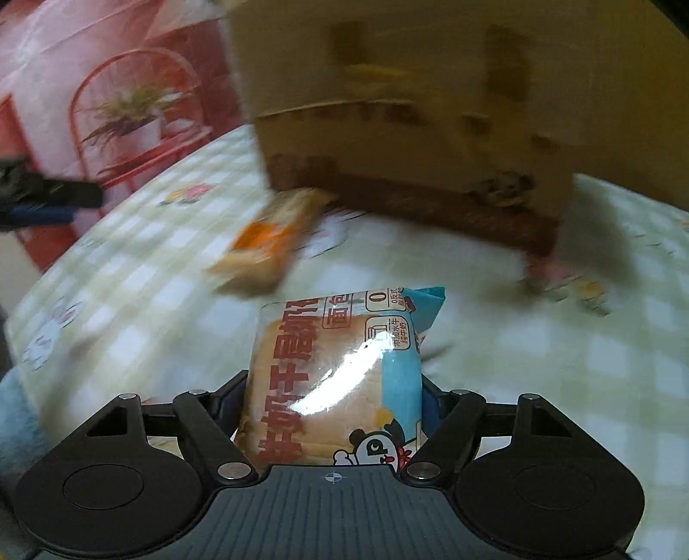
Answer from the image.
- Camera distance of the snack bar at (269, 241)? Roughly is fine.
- 24 cm
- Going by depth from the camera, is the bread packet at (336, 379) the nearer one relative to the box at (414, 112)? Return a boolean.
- true
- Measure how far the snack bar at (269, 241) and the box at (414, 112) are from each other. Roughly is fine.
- 15 cm
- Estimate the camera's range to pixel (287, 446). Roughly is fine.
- 10 cm
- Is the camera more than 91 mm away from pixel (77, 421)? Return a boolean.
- true
